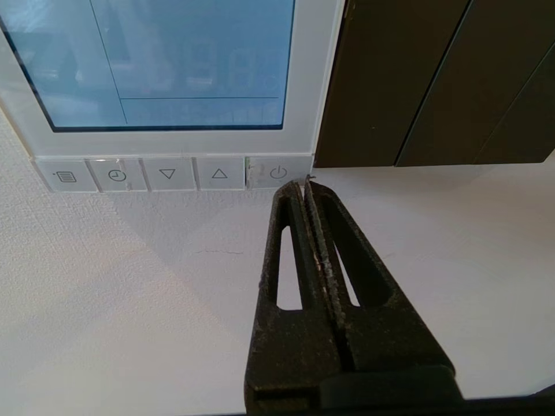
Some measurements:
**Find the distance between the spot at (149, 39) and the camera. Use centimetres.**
Roughly 8.1 cm

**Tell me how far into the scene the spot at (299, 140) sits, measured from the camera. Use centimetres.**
Roughly 10.7 cm

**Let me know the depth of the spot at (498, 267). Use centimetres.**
Roughly 21.8 cm

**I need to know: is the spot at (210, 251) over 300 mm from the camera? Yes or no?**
No

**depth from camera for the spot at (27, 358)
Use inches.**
Roughly 10.8 in

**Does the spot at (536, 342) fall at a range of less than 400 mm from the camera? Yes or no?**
Yes

